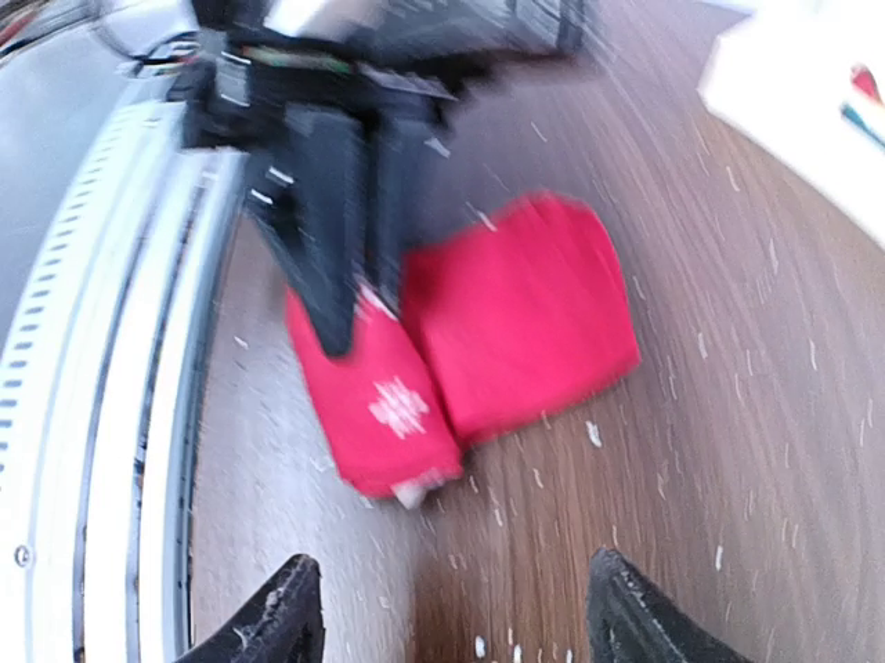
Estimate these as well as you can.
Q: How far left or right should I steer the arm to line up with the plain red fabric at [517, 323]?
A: Approximately 2.4cm right.
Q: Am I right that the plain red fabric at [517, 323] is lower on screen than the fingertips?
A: No.
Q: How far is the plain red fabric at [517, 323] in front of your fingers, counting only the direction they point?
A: Roughly 9.9cm ahead of the tips.
